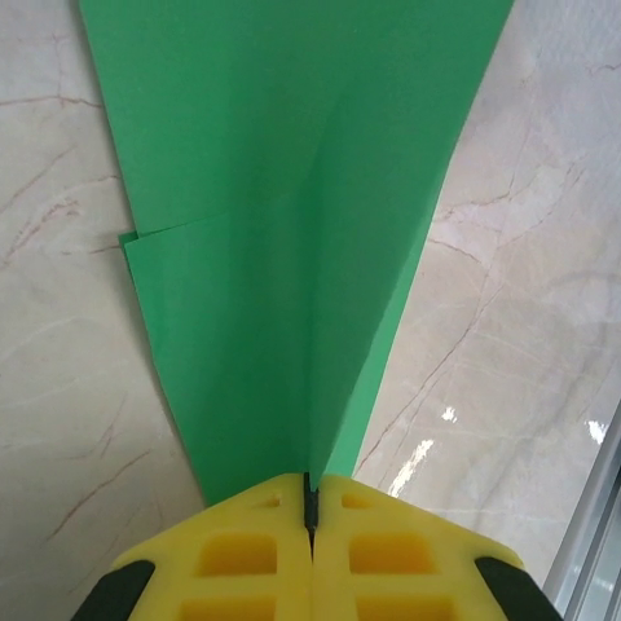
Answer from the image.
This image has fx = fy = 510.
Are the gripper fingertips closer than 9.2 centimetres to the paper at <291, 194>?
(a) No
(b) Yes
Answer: (b)
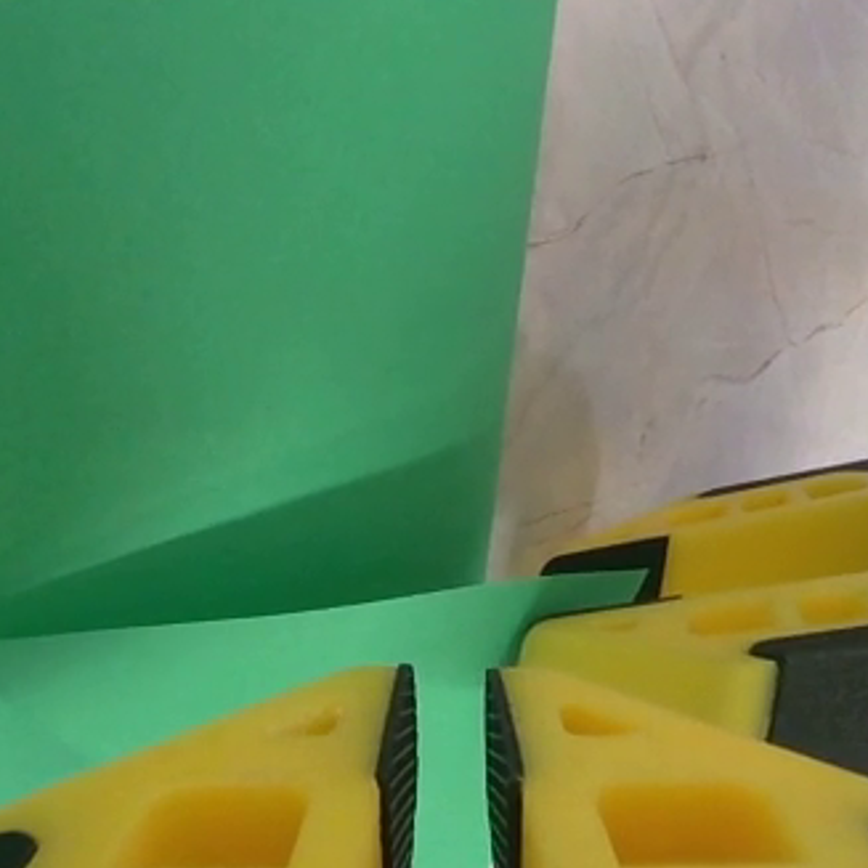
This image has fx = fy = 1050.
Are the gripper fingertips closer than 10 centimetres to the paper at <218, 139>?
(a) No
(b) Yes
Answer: (b)
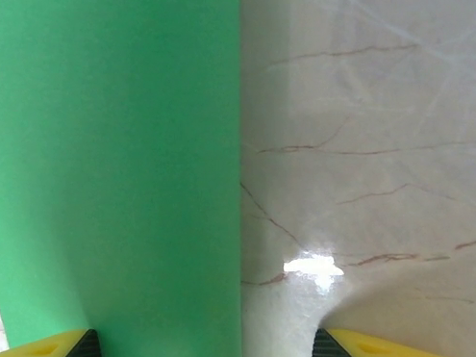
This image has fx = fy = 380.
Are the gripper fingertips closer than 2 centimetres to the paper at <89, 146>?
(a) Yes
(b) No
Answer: (b)
